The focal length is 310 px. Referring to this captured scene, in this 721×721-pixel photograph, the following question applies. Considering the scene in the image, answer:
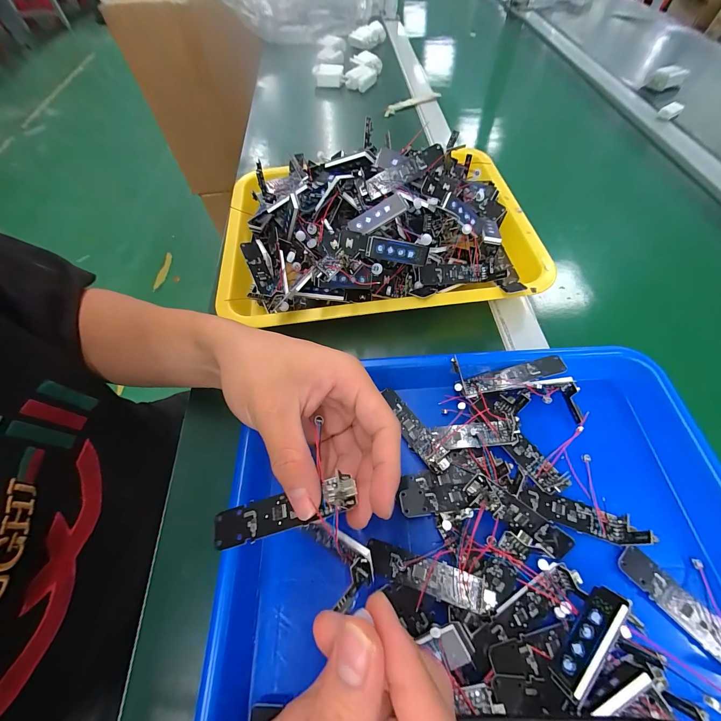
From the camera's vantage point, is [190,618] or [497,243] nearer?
[190,618]

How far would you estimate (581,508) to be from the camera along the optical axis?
0.215 meters

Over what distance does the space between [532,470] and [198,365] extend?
0.815 ft

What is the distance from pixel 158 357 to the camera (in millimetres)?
234

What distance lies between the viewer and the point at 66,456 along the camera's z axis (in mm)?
252

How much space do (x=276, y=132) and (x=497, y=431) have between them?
1029 millimetres

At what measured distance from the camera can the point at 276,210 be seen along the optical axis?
12.97 inches

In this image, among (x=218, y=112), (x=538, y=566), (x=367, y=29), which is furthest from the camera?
(x=218, y=112)

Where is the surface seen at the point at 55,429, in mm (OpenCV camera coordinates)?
(-238, 53, 244)

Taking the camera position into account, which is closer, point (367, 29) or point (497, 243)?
point (497, 243)

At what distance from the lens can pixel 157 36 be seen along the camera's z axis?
0.767 metres

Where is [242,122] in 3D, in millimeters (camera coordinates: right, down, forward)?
(-345, -700, 919)

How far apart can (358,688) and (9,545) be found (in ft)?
0.823

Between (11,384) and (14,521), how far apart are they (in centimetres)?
9.1

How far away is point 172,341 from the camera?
8.85 inches

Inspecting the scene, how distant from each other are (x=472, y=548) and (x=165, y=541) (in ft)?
0.697

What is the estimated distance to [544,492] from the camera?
0.726ft

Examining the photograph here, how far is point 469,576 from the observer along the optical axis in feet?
0.625

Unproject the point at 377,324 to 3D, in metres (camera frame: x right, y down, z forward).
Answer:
(0.018, -0.039, 0.333)

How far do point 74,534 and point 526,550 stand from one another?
341 millimetres

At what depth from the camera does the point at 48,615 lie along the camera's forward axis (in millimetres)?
229

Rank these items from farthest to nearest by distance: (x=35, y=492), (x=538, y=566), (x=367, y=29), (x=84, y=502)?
(x=367, y=29) → (x=84, y=502) → (x=35, y=492) → (x=538, y=566)

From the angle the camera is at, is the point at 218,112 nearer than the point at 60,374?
No
